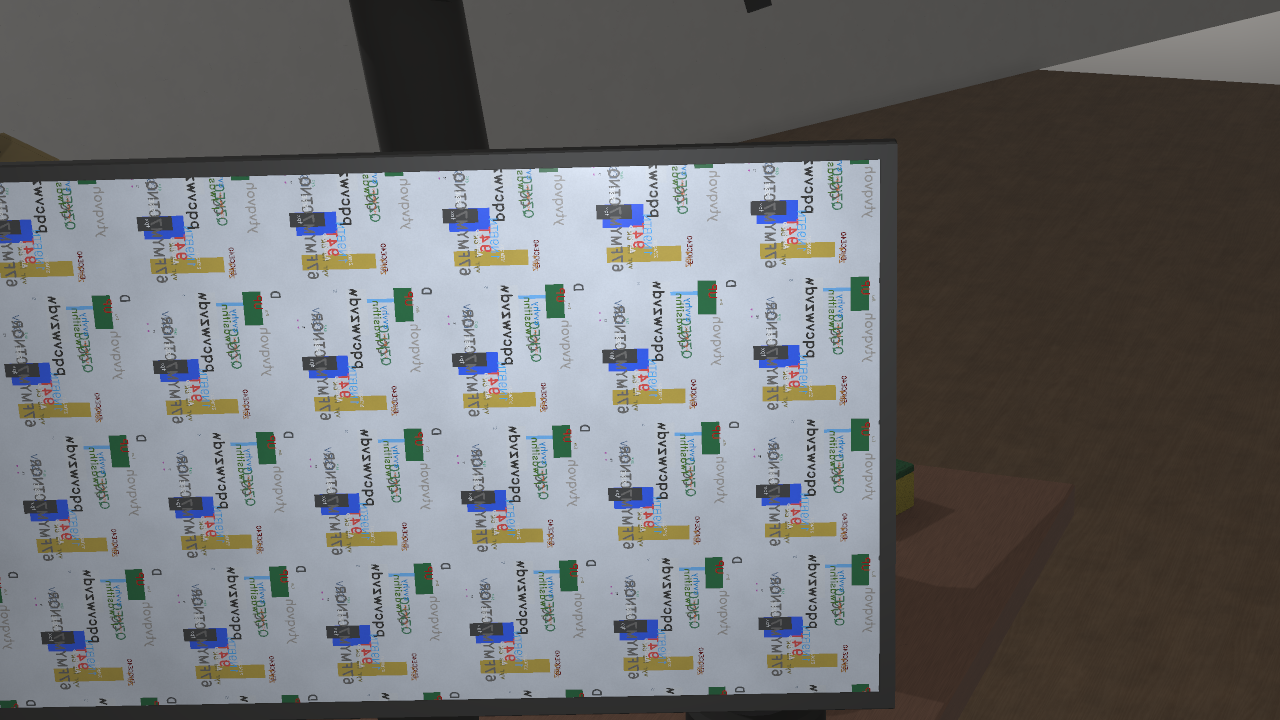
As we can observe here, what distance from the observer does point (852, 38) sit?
587.1 centimetres

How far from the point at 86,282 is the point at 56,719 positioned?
266 mm

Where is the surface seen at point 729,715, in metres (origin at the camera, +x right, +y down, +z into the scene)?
(0.058, 0.232, 1.576)

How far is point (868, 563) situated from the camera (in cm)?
132.5

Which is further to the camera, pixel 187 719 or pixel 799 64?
pixel 799 64

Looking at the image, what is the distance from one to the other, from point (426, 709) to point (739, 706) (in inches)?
6.95

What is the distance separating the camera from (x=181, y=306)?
1.28 meters

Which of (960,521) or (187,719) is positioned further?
(960,521)

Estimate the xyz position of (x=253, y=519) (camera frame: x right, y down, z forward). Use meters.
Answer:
(-0.212, 0.087, 1.324)

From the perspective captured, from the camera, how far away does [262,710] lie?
4.484ft

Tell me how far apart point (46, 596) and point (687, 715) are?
45.1 centimetres

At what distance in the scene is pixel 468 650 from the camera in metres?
1.35

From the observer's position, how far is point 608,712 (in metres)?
1.36

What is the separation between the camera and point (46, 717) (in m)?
1.37

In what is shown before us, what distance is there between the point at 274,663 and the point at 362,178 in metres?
0.29

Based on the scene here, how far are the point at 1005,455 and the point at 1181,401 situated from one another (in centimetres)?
39.0

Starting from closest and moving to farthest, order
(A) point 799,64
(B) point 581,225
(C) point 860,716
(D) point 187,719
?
(B) point 581,225
(D) point 187,719
(C) point 860,716
(A) point 799,64

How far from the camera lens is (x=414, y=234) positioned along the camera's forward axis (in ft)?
4.14

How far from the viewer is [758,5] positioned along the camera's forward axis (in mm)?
2171

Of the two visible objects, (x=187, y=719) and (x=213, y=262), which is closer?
(x=213, y=262)

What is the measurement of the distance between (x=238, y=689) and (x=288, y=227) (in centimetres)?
27.6

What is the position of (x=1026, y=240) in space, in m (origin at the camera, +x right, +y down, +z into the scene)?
(0.795, -0.246, 4.969)

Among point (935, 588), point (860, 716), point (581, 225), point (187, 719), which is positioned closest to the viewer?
point (581, 225)
